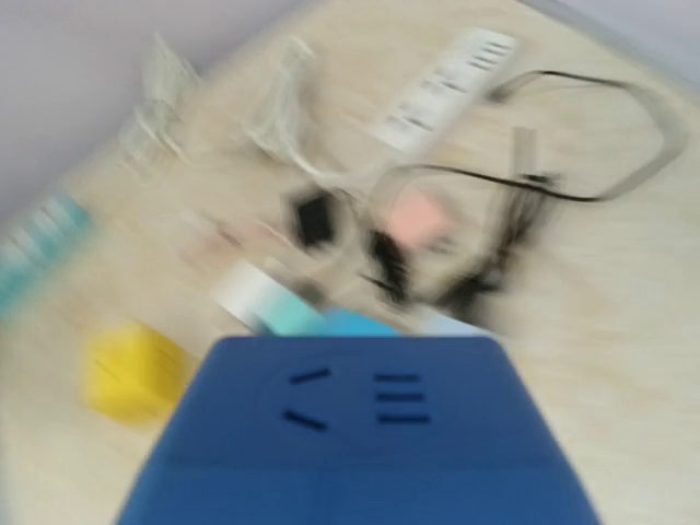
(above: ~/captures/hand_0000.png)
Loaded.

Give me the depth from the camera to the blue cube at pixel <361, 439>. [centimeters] 7.9
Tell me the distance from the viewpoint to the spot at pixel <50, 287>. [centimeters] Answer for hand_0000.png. 58.5
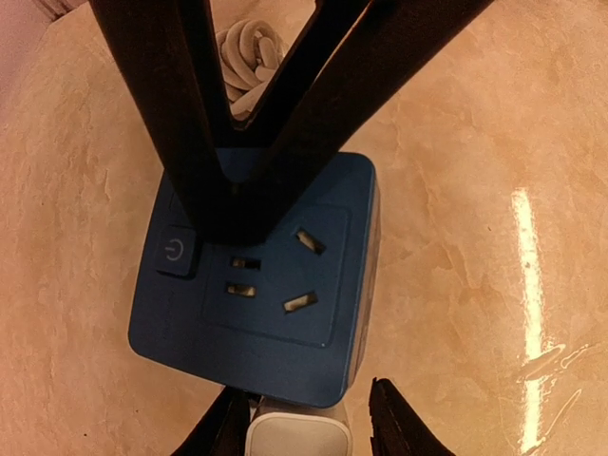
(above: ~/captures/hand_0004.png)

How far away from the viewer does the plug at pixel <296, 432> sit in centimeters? 7.3
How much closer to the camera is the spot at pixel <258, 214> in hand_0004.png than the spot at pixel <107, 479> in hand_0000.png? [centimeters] 36.0
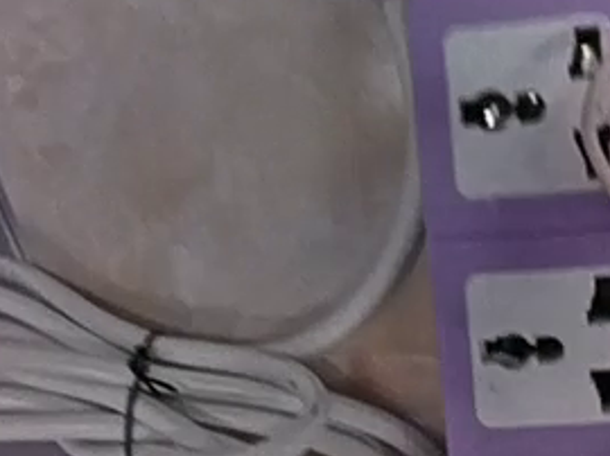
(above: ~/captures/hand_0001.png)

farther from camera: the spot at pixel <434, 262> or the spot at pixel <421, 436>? spot at pixel <421, 436>
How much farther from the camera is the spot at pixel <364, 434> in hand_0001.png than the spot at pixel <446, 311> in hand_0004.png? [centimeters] 5.8
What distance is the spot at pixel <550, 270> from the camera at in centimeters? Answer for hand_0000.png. 39.7
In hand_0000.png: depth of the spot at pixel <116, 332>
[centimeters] 51.4
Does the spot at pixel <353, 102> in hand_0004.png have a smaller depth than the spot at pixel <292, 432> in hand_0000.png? Yes.
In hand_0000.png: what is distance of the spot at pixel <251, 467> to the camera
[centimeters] 7.3
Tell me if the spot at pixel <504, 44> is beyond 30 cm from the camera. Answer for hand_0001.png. No.
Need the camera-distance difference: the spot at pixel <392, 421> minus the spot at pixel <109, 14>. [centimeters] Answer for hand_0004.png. 3.1
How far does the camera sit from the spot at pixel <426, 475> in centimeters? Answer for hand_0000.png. 7.2
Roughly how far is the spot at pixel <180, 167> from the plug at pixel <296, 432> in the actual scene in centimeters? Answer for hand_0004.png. 6.8
